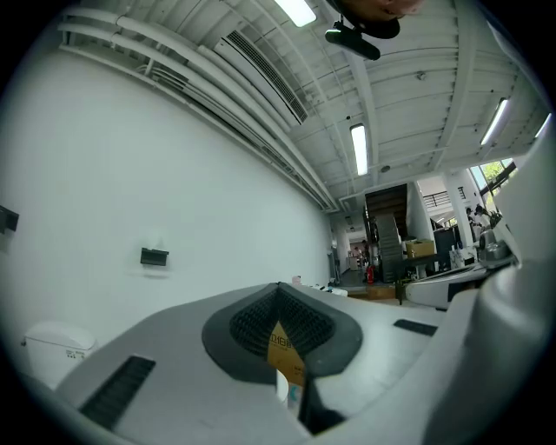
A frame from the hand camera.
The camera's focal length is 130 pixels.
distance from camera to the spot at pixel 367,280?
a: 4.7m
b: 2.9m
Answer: b: 2.9m
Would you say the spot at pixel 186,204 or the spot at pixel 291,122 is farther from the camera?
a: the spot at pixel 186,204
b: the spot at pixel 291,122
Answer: b: the spot at pixel 291,122
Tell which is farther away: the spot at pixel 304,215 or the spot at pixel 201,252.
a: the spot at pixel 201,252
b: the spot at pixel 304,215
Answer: b: the spot at pixel 304,215
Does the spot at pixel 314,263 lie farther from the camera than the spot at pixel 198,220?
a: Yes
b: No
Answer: a: Yes
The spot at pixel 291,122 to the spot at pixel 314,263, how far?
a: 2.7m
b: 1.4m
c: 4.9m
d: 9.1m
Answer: a: 2.7m
